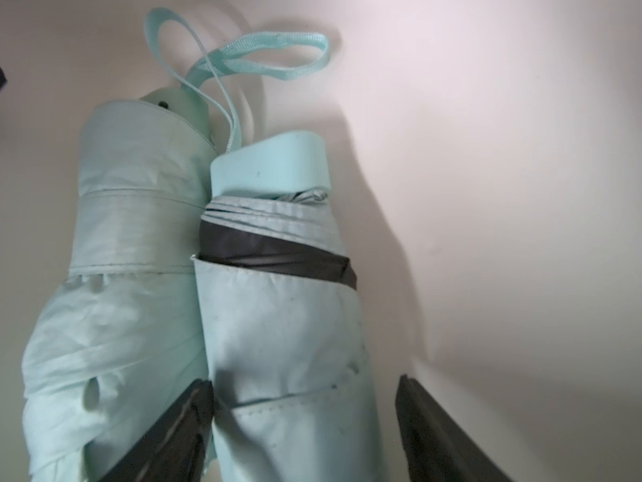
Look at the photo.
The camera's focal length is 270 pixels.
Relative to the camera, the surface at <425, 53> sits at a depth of 0.109 m.
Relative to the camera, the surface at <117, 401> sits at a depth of 0.089 m.
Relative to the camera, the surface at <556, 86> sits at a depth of 0.097 m.
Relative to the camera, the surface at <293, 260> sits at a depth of 0.090 m.
